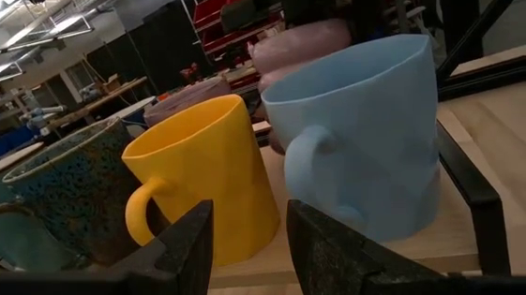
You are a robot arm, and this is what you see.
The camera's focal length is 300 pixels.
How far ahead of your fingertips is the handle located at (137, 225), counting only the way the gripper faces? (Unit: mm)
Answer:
51mm.
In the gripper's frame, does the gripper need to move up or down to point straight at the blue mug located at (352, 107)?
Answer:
Up.
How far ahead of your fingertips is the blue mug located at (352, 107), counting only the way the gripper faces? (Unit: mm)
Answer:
41mm.
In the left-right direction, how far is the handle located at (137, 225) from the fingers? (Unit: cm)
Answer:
Left 6.1cm.
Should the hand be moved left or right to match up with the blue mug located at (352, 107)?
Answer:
Right.
